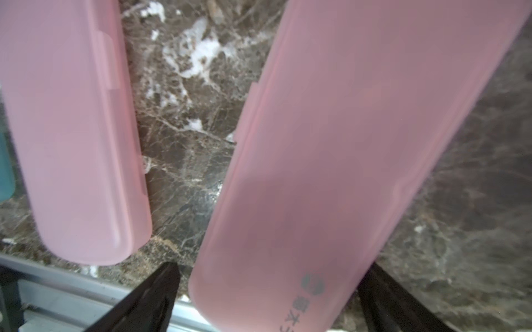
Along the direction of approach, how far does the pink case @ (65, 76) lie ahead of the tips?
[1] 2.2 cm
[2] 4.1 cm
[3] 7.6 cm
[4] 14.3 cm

[2]

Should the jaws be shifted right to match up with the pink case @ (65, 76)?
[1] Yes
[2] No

[2]

